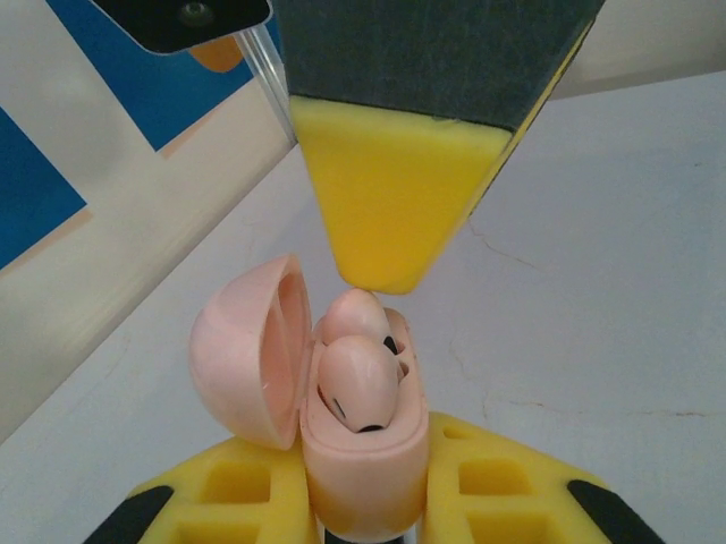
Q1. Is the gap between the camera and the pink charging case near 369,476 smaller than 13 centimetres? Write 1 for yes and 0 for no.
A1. 1

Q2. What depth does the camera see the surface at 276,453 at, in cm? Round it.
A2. roughly 7 centimetres

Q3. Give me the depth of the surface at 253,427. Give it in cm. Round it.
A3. roughly 6 centimetres

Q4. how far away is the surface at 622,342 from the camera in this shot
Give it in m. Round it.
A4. roughly 0.29 metres

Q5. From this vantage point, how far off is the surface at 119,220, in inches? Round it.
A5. roughly 23 inches

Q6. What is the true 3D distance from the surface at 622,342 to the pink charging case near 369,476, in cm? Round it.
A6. roughly 28 centimetres

